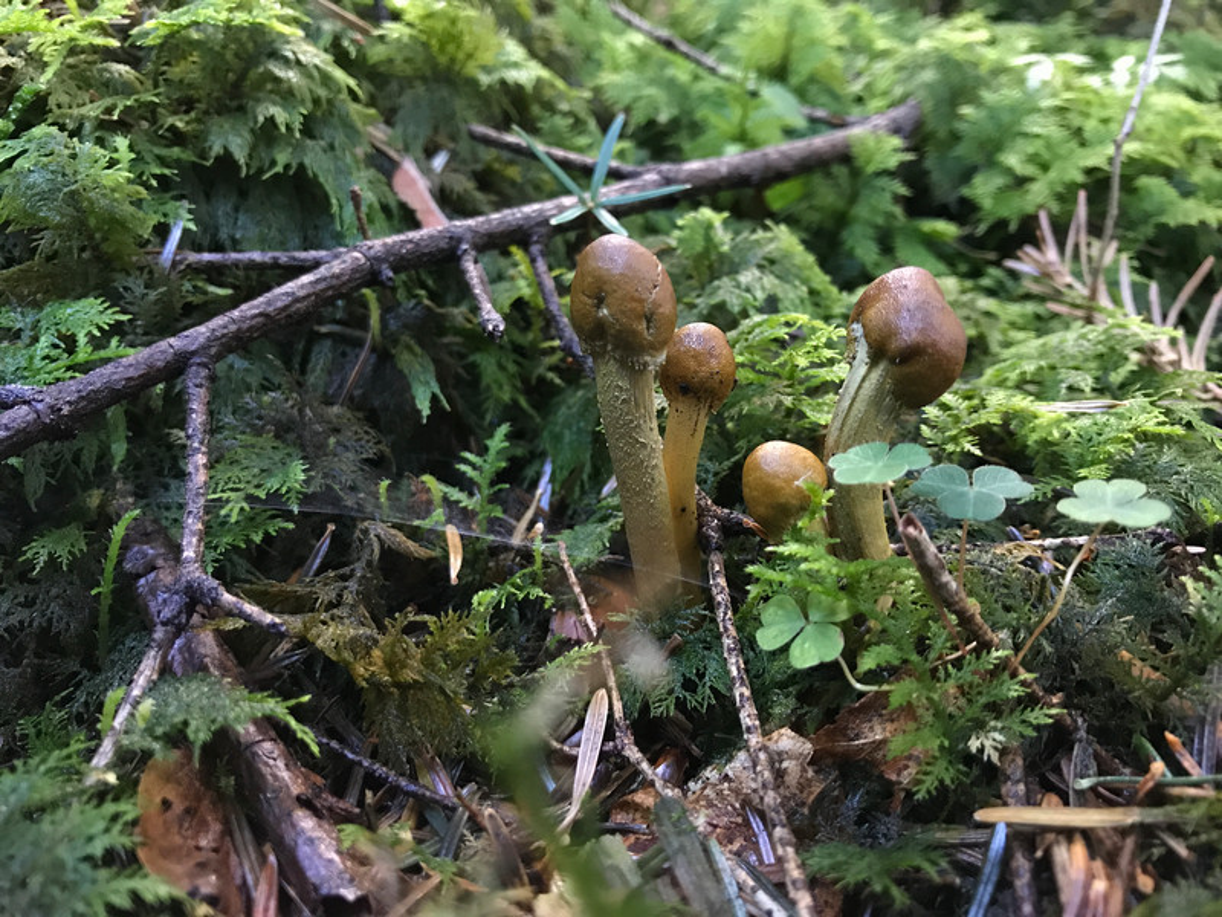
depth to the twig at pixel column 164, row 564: 161 millimeters
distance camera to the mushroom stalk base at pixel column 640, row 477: 163 millimeters
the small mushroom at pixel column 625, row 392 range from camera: 157 millimeters
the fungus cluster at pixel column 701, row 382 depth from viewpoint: 156 millimeters
